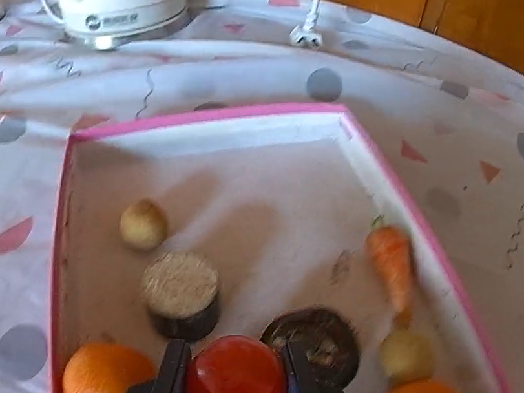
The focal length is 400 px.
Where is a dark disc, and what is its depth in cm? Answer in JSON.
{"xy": [317, 334], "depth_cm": 16.1}
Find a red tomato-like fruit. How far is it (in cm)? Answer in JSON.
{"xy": [236, 386], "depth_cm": 10.0}
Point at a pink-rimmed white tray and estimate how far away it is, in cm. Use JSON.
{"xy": [210, 117], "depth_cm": 25.0}
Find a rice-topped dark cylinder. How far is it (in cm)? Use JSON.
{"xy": [181, 292], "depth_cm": 16.7}
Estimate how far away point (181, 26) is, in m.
0.401
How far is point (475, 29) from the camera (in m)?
0.368
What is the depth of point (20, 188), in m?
0.244
